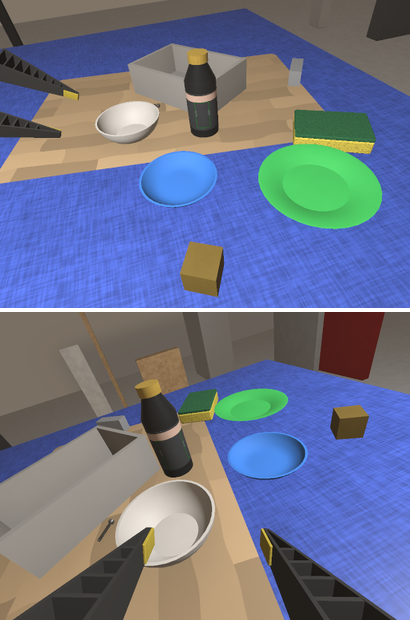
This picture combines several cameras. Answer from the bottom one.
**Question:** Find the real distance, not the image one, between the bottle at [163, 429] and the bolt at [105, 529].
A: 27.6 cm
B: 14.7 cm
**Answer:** B

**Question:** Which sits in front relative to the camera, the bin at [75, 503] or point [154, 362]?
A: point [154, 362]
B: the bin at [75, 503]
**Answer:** B

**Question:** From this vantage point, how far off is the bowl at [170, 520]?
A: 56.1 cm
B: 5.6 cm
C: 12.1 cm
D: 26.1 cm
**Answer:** D

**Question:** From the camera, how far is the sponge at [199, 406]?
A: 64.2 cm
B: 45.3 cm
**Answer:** B

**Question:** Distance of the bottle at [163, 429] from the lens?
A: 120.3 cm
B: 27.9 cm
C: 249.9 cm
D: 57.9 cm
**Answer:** B

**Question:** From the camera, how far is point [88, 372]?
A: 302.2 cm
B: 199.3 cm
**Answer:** B

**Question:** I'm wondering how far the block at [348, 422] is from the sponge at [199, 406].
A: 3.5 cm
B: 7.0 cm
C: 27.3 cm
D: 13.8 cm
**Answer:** C

